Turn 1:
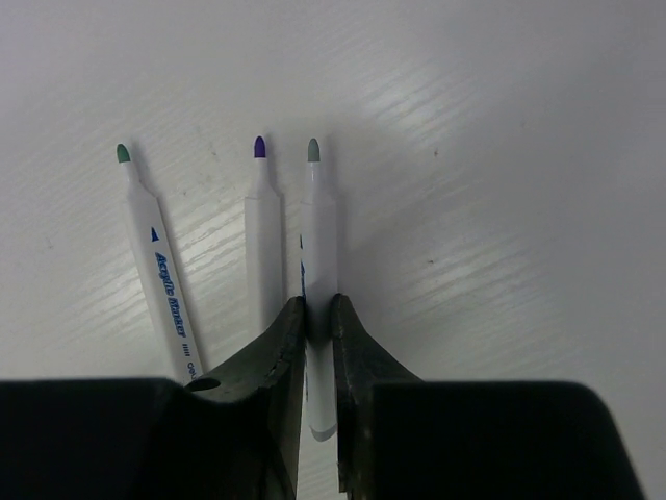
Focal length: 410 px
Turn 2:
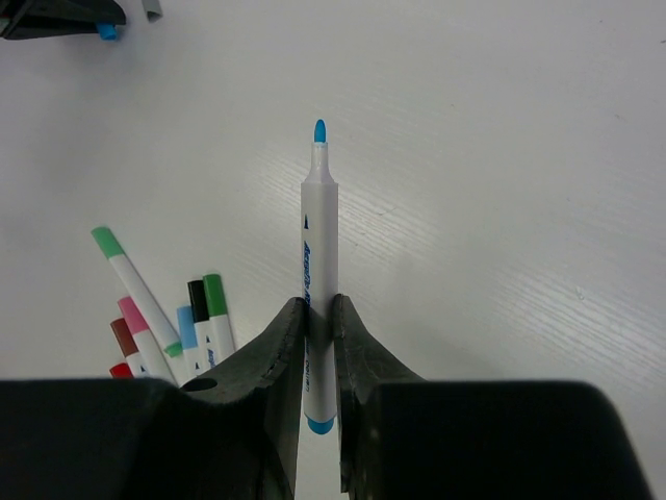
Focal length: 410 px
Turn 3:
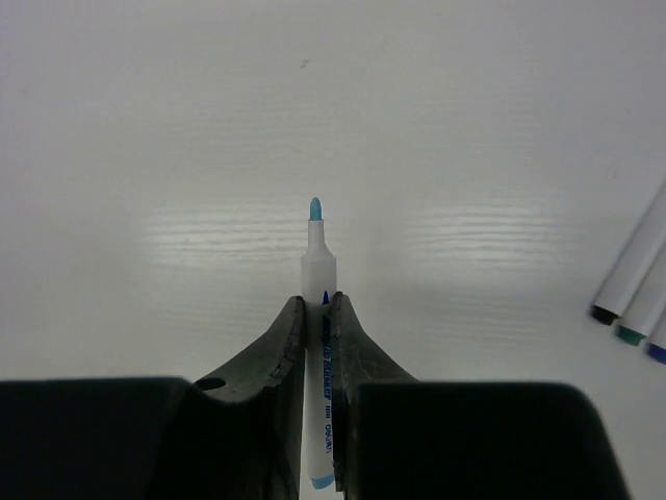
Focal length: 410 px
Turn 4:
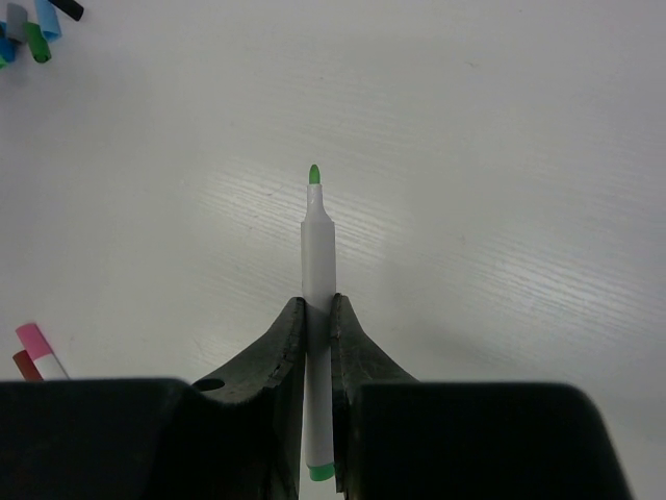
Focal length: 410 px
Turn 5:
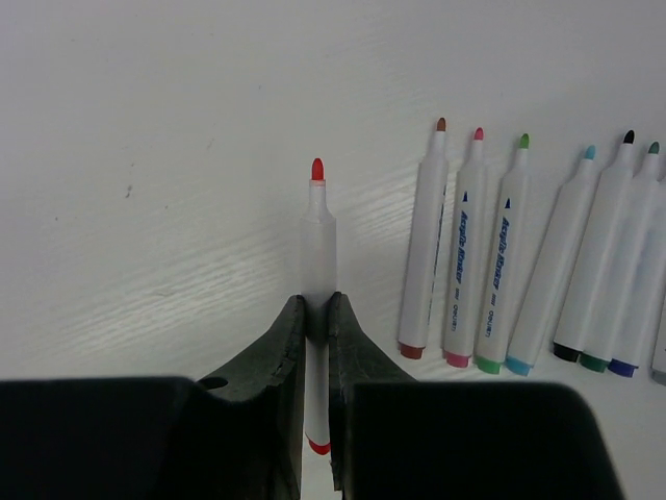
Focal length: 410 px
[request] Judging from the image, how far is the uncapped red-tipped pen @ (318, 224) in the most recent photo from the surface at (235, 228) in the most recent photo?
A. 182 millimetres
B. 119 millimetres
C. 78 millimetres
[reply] C.
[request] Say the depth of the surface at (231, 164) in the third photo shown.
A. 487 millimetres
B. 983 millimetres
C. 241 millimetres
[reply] C.
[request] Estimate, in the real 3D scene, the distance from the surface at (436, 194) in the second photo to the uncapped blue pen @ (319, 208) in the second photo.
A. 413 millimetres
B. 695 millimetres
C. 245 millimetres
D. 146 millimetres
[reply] D.
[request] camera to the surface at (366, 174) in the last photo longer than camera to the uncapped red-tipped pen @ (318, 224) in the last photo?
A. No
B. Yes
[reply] B.
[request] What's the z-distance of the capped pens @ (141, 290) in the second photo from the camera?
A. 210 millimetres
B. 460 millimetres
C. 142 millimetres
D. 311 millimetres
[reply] D.
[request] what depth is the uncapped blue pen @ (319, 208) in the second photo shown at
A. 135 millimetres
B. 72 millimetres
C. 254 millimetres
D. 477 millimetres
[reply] A.
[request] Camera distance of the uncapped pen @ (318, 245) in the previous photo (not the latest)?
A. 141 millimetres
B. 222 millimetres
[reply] A.
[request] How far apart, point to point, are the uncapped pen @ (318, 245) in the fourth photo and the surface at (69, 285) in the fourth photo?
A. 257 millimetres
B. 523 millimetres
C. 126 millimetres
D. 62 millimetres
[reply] A.
